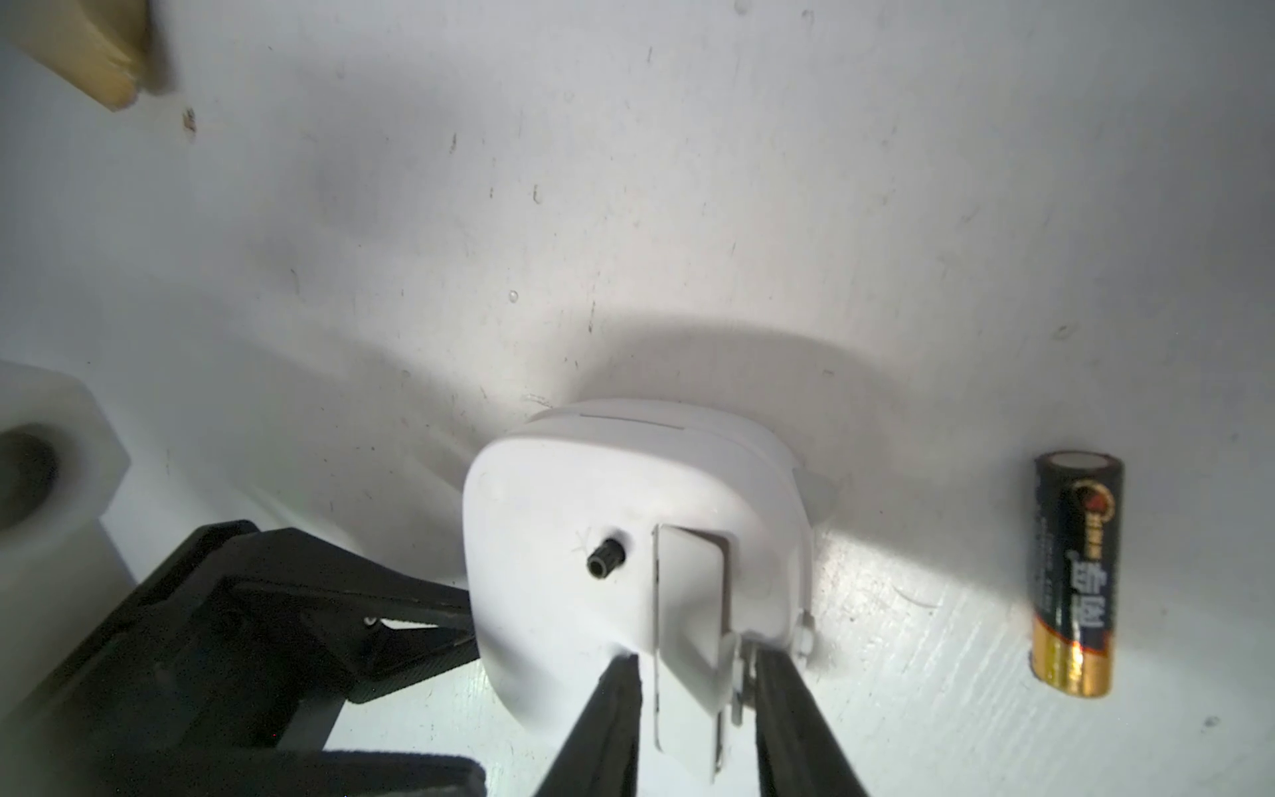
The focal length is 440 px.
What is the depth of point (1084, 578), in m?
0.093
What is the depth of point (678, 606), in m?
0.099
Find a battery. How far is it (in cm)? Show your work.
Location: (1078, 477)
Endpoints: (1074, 694), (1080, 451)
Size in the image = √((1080 − 1074)² + (694 − 451)²) = 243 px
True size ≈ 5.0 cm
Distance from the camera = focal length × true size ÷ size in the image = 440 × 5.0 ÷ 243 = 9.1 cm
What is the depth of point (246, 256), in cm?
19.3
